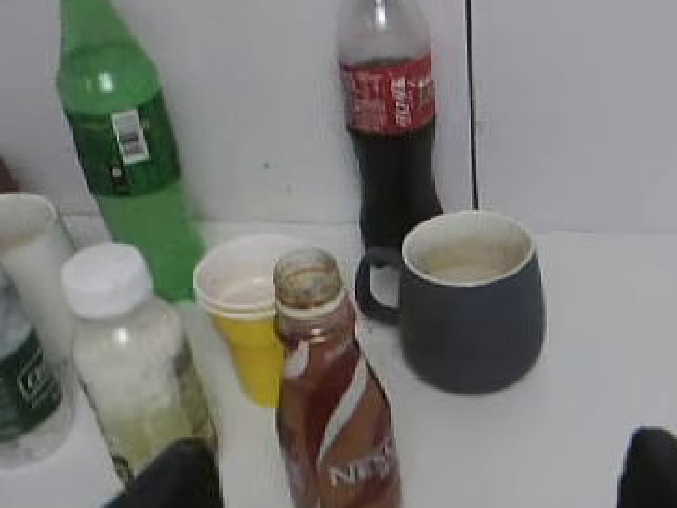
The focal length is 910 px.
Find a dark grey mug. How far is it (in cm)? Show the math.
Pixel: (471, 315)
Edges: (421, 224), (503, 388)
Apparent size = √((503 - 421)² + (388 - 224)²) = 183 px
Physical size ≈ 11.0 cm
Depth = focal length · physical size / apparent size = 910 · 11.0 / 183 = 54.7 cm
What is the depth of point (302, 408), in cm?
41.2
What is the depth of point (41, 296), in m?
0.556
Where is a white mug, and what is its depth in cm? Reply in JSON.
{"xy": [15, 227], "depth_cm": 59.0}
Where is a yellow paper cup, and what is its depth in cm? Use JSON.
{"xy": [235, 274], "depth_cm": 53.7}
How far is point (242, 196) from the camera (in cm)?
70.9
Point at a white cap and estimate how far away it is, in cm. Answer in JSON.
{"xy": [106, 278], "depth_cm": 42.6}
